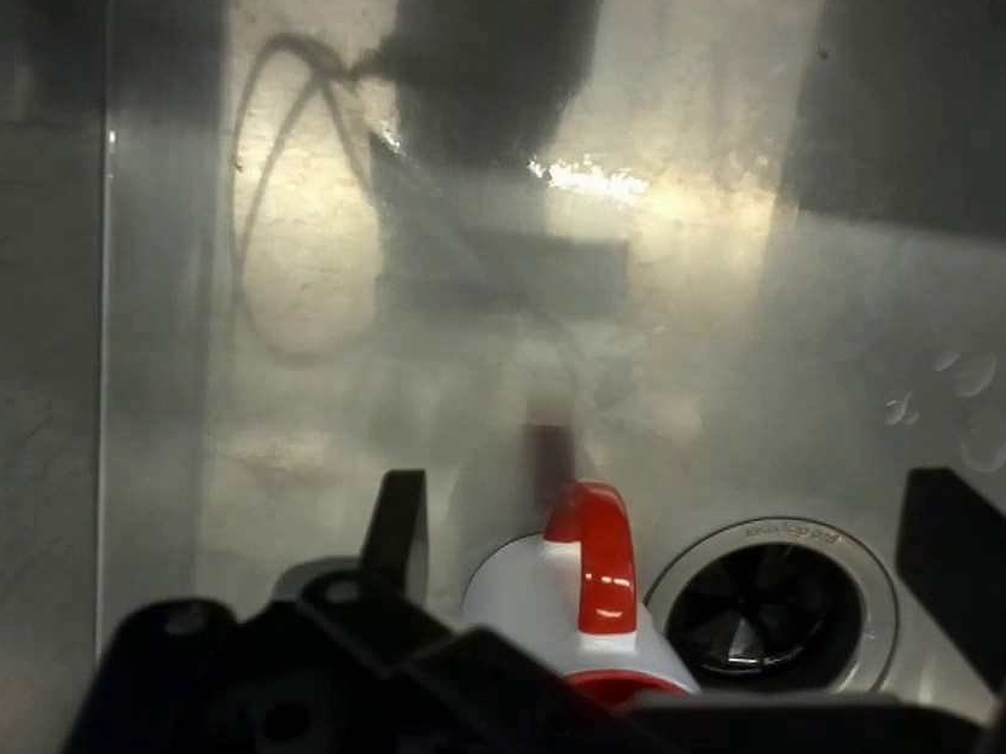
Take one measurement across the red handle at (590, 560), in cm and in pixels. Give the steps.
Physical size ≈ 5.4 cm
Endpoints: (579, 482), (602, 634)
Size in the image = √((602 − 579)² + (634 − 482)²) = 154 px
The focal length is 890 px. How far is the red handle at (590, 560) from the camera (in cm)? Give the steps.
Depth = focal length × physical size ÷ size in the image = 890 × 5.4 ÷ 154 = 31.2 cm
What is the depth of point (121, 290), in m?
0.33
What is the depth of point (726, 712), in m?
0.10
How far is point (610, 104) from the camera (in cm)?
31.8
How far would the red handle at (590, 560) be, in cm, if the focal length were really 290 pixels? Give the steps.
Depth = focal length × physical size ÷ size in the image = 290 × 5.4 ÷ 154 = 10.2 cm
